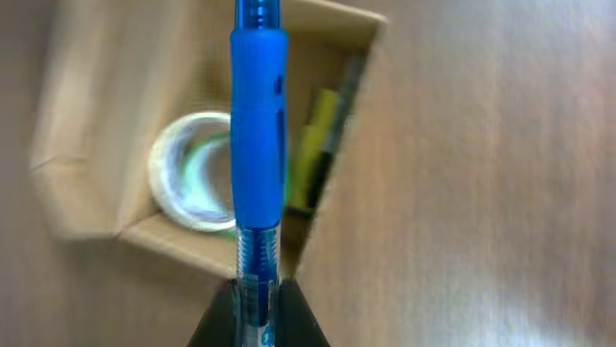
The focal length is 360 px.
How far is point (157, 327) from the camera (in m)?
0.392
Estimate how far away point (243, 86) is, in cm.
6.9
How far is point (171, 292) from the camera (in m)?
0.383
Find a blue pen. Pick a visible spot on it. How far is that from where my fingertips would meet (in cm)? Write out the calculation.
Where the fingertips would meet: pixel (259, 298), depth ≈ 9.5 cm
Blue pen: pixel (258, 38), depth ≈ 6.6 cm
Ahead = object depth - fingertip depth = 6.6 - 9.5 = -2.9 cm
Right of the fingertips ≈ 0.0 cm
Down from the fingertips ≈ -5.8 cm
Distance = √(ahead² + right² + down²) = √((-2.9)² + 0.0² + (-5.8)²) = 6.5 cm
